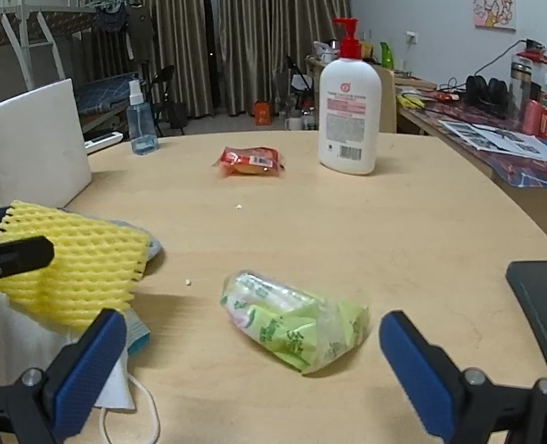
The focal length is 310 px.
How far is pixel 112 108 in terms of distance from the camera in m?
2.590

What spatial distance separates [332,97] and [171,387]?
33.9cm

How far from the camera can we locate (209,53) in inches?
128.62

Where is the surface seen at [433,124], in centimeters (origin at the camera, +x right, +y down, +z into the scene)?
(38.5, -23.2, 63.2)

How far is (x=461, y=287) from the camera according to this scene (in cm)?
21.4

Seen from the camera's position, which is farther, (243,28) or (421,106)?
(243,28)

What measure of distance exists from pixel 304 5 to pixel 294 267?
3648mm

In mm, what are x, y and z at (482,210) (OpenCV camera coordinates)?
(259, -14, 312)

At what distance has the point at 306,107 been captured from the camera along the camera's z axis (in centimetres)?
283.4

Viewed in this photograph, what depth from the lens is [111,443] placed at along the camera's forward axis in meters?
0.116

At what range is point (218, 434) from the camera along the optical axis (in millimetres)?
131

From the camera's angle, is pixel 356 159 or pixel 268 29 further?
pixel 268 29

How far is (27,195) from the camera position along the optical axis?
265 mm

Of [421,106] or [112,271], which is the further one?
[421,106]

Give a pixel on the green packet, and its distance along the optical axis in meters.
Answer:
(295,325), 0.155 meters

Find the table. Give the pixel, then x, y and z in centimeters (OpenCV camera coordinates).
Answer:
(350, 242), at (6.9, 1.9, 26.8)

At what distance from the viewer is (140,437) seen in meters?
0.123

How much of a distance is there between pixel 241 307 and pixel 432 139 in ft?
1.763

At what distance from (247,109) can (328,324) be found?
367.4 centimetres
